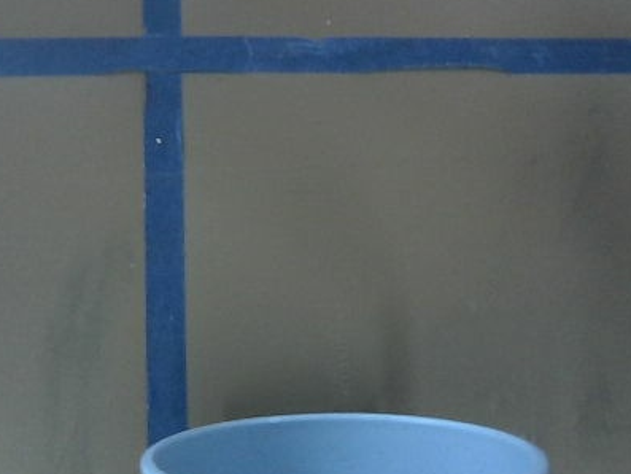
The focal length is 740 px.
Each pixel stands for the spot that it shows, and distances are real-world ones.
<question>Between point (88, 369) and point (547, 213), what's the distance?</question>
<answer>126 mm</answer>
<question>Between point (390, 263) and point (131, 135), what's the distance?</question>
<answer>74 mm</answer>
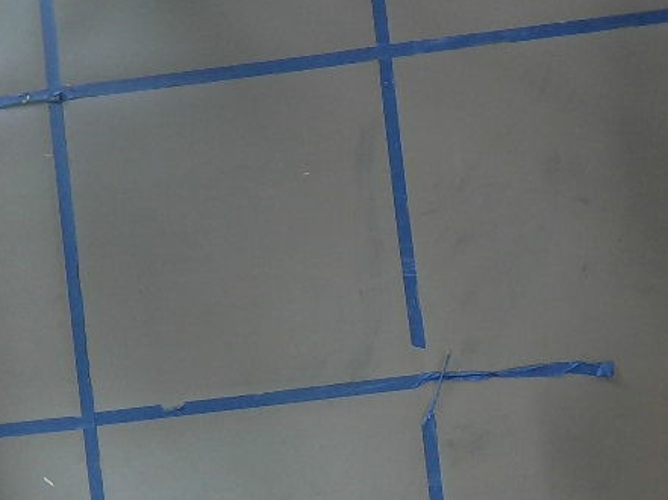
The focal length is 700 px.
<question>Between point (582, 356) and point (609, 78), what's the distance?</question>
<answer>199 mm</answer>
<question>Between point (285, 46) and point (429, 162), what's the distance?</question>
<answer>134 mm</answer>
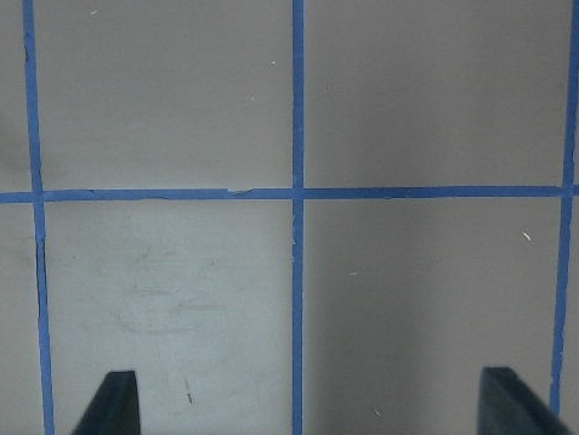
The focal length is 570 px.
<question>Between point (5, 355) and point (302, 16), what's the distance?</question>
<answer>417 mm</answer>
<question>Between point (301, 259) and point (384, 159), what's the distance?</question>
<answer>116 mm</answer>
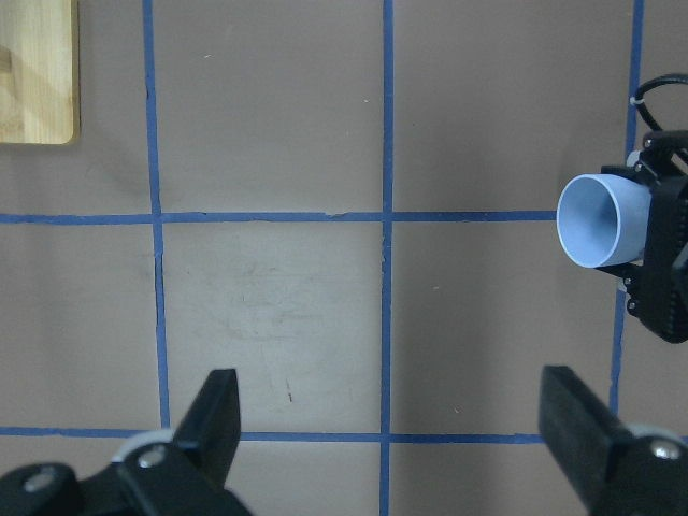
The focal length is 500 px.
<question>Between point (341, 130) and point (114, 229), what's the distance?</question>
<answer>258 mm</answer>
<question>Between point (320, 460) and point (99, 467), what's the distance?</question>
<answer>247 mm</answer>
